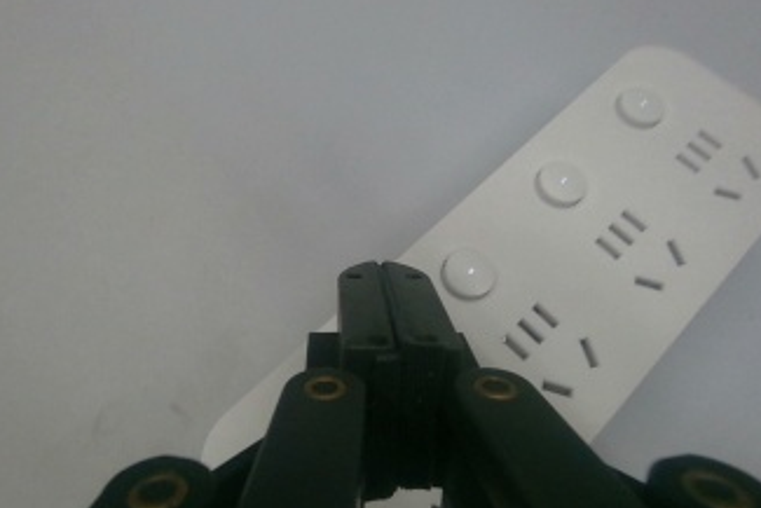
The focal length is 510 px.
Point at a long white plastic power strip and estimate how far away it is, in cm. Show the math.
Pixel: (579, 261)
Edge pixels: (520, 151), (703, 300)
Size in pixels = sqrt((703 - 520)^2 + (300 - 151)^2) = 236 px
Real size ≈ 6.4 cm
Distance from the camera = focal length * real size / size in pixels = 510 * 6.4 / 236 = 13.8 cm
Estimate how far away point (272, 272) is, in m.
0.171
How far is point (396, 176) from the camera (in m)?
0.186
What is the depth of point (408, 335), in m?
0.077
